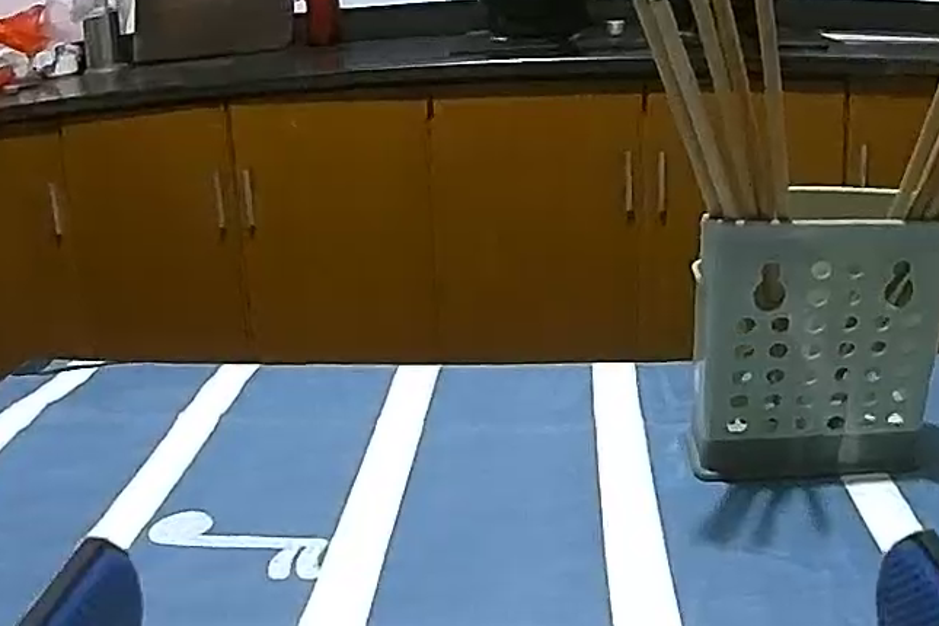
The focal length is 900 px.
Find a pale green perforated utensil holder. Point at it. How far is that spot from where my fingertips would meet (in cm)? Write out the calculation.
Where the fingertips would meet: at (511, 532), depth ≈ 13.1 cm
Pale green perforated utensil holder: at (818, 318), depth ≈ 42.5 cm
Forward = object depth - fingertip depth = 42.5 - 13.1 = 29.4 cm
Right of the fingertips ≈ 15.2 cm
Down from the fingertips ≈ -2.5 cm
Distance = sqrt(forward^2 + right^2 + down^2) = sqrt(29.4^2 + 15.2^2 + (-2.5)^2) = 33.2 cm
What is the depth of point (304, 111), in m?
1.563
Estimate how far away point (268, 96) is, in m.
1.555
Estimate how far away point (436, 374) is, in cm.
59.9
